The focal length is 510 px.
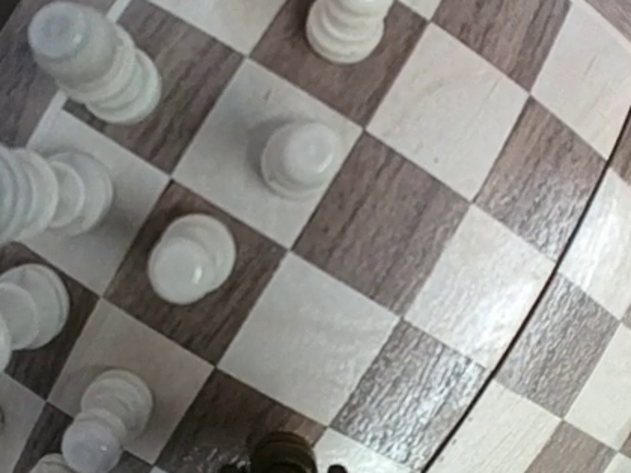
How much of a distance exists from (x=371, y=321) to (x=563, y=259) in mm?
51

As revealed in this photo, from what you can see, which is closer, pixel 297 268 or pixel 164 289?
pixel 164 289

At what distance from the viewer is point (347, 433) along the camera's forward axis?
11.3 centimetres

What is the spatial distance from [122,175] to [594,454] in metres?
0.147

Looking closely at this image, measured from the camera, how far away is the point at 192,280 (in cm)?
8.0

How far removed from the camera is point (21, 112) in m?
0.098

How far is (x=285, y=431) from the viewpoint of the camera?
111 millimetres

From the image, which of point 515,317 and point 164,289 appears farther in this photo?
point 515,317

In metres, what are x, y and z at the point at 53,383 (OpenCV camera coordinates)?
(-0.060, 0.035, 0.104)

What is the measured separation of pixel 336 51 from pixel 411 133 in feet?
0.081

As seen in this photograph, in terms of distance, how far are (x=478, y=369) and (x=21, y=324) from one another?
0.101 metres

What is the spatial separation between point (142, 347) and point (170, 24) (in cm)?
7.1

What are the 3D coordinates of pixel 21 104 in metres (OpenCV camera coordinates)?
(-0.065, -0.030, 0.098)

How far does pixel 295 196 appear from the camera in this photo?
0.105 meters

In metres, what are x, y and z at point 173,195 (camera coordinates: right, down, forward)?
(-0.030, -0.009, 0.104)

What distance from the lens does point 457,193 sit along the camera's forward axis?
111 mm

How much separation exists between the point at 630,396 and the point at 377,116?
0.357ft

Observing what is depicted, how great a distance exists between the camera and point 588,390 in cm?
12.2

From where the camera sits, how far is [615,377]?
4.84 inches

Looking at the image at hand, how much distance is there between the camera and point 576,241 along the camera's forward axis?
11.7 cm

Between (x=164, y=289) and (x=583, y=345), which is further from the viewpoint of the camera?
(x=583, y=345)
